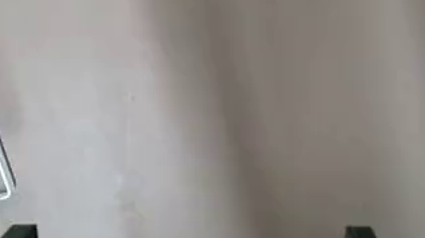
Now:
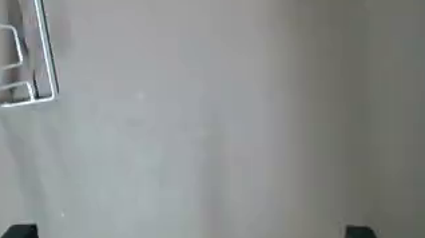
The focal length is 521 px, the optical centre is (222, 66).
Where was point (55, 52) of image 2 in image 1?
[3, 133]
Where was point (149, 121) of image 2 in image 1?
[134, 205]
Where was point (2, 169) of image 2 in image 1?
out of view
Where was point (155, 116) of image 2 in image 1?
[142, 199]
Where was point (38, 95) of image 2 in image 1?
out of view
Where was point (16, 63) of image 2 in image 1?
out of view
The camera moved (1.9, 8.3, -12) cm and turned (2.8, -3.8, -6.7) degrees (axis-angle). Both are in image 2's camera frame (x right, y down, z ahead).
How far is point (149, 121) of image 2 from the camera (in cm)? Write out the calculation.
In image 1: (134, 205)
Lens distortion: small
Without the rotation = (134, 205) rotated by (-2.8, 3.8, 6.7) degrees = (151, 222)
Disparity in y = 222 − 121 = 101 px
Pixels from centre = 222 − 66 = 156 px
Depth = (focal length × move down − pixels from centre × move ahead) / disparity = (521 × 8.3 − 156 × (-12)) / 101 = (4324.3 − (-1872)) / 101 = 6196.3 / 101 = 61.3 cm
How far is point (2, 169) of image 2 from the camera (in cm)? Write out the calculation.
In image 1: out of view, so can't triangulate
Depth ≈ 61.4 cm
